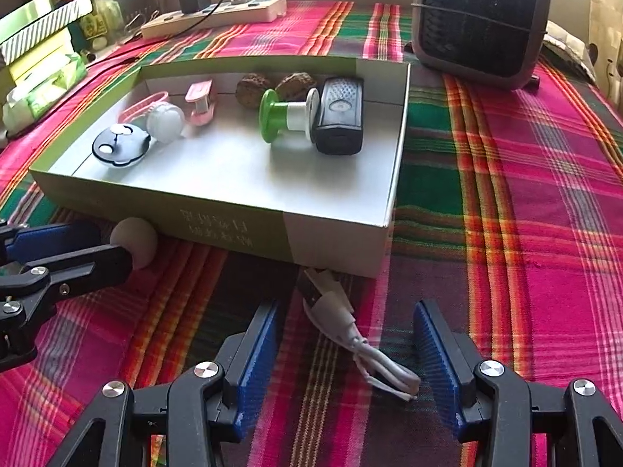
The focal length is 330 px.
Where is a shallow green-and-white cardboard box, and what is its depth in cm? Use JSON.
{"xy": [225, 161], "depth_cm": 18.5}
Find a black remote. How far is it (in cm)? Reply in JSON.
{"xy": [337, 125], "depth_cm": 16.9}
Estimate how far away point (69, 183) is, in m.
0.134
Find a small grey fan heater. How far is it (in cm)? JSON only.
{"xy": [481, 3], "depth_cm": 19.7}
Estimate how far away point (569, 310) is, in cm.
12.3
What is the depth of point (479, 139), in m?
0.200
